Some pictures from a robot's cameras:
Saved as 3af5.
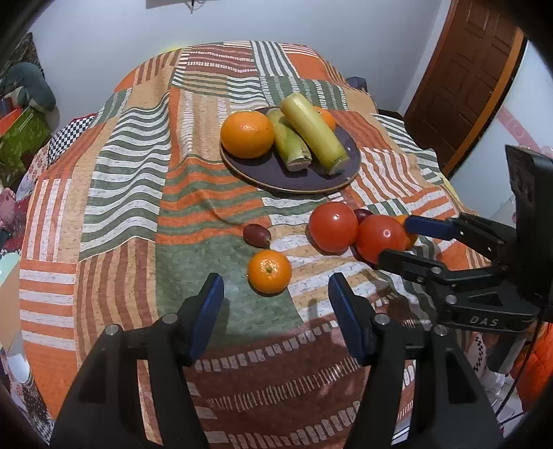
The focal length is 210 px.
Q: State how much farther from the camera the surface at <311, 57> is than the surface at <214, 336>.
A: 14.9 in
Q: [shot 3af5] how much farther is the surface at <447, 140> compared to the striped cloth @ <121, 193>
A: 44.9 in
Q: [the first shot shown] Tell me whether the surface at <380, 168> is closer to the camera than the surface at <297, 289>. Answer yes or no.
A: no
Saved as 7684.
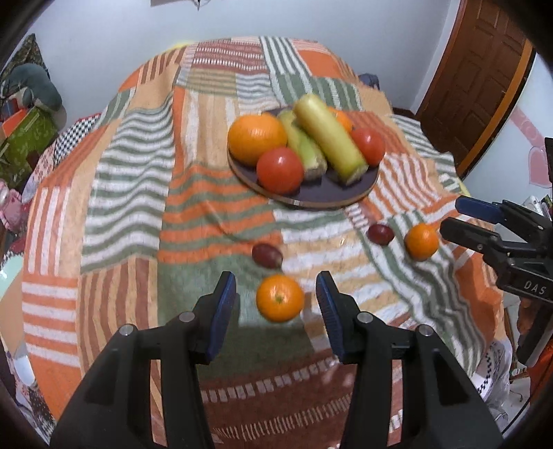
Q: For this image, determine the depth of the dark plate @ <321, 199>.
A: 8.3 in
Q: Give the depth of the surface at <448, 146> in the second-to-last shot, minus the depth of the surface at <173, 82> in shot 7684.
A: 42.7 in
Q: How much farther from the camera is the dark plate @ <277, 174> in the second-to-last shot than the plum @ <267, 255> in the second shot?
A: 3.3 in
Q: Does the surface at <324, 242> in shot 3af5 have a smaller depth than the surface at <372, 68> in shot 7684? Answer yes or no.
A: yes
